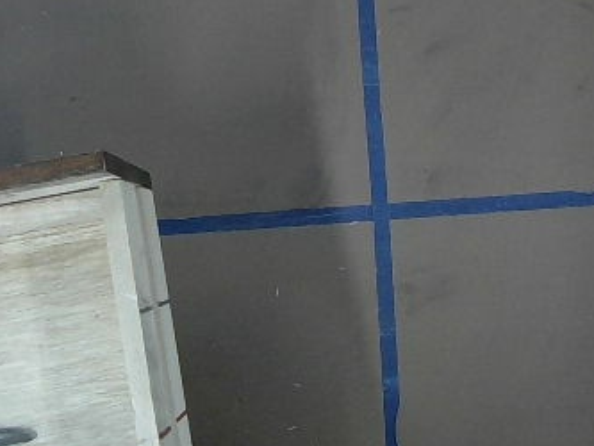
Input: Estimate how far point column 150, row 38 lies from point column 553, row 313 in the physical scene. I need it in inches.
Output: 12 inches.
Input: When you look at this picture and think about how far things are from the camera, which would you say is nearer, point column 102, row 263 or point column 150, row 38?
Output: Point column 102, row 263.
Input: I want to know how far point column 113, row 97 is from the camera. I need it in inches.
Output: 20 inches.
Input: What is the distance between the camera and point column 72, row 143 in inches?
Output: 20 inches.
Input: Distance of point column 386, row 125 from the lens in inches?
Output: 19 inches.
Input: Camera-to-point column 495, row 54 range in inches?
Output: 19 inches.
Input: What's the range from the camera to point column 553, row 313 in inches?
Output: 20 inches.
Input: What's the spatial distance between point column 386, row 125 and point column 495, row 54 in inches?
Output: 3 inches.
